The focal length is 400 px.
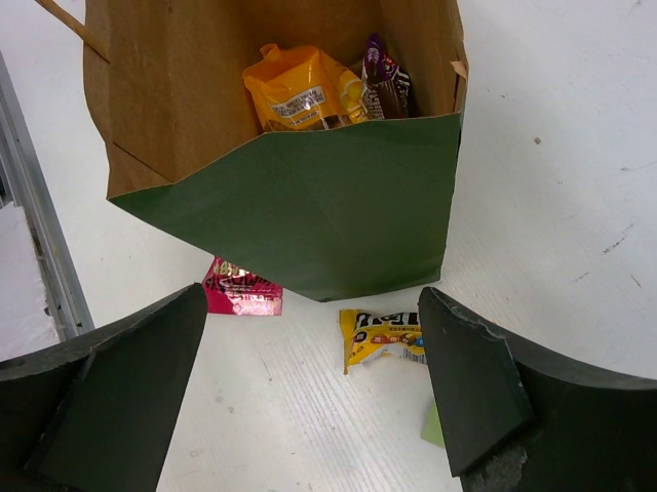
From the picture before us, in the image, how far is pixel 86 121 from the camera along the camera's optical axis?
511 millimetres

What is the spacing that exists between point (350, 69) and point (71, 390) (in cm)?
35.1

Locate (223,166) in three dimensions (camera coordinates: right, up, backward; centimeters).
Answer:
(-3.2, 2.6, -12.3)

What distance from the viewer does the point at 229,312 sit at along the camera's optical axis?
1.302 ft

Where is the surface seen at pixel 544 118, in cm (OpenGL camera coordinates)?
(19.9, 12.3, -36.7)

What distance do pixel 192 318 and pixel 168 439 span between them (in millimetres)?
38

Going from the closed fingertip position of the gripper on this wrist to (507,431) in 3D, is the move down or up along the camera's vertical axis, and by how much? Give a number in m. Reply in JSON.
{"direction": "down", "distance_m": 0.018}

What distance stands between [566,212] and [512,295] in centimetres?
8.6

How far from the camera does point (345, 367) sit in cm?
33.0

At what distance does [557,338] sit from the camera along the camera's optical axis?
0.324m

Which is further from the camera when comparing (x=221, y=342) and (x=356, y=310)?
(x=221, y=342)

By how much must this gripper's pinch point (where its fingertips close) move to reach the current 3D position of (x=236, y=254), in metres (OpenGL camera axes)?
(-0.040, 0.015, -0.054)

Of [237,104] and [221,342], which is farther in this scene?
[221,342]

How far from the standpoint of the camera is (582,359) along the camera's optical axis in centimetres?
31.7

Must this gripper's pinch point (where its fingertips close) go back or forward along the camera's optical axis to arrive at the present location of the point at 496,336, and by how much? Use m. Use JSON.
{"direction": "back", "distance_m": 0.053}

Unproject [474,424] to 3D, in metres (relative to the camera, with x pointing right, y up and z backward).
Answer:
(0.035, -0.041, -0.095)

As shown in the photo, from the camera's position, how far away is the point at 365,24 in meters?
0.324

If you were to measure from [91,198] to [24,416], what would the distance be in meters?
0.487

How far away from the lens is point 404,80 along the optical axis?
0.310 m

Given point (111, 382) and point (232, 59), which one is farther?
point (232, 59)

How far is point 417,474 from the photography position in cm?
32.6

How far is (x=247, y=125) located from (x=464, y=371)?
0.803 ft

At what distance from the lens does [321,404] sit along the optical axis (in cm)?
35.8

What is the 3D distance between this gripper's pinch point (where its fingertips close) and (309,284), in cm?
14.4

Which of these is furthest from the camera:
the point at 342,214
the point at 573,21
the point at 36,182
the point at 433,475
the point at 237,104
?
the point at 36,182

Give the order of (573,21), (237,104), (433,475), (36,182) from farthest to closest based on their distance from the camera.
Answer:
(36,182)
(573,21)
(433,475)
(237,104)
